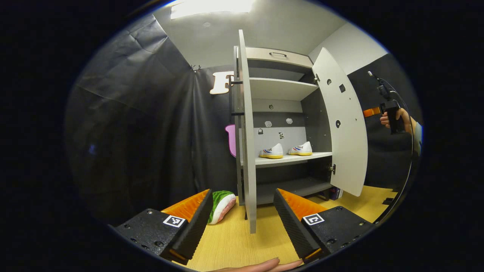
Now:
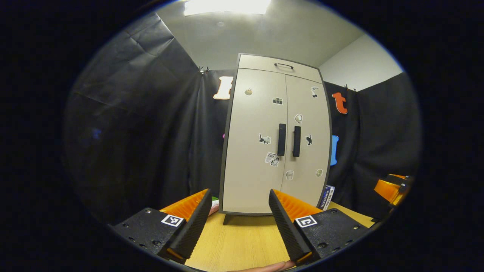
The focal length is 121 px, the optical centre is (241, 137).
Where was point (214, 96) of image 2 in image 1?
[210, 92]
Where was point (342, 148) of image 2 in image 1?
hidden
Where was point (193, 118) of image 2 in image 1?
[191, 115]
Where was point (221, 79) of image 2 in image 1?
[214, 75]
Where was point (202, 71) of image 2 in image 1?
[194, 70]
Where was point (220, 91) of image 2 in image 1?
[215, 86]
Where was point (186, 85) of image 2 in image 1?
[181, 80]
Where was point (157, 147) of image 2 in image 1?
[157, 146]
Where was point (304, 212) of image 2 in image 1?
on the gripper
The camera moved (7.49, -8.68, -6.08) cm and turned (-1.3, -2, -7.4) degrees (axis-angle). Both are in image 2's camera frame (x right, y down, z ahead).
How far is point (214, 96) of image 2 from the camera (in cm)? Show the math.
In image 1: (210, 92)
Lens distortion: too large to triangulate
Depth ≈ 106.6 cm
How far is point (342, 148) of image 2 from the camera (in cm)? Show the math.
In image 1: hidden, so can't triangulate
Depth ≈ 76.1 cm
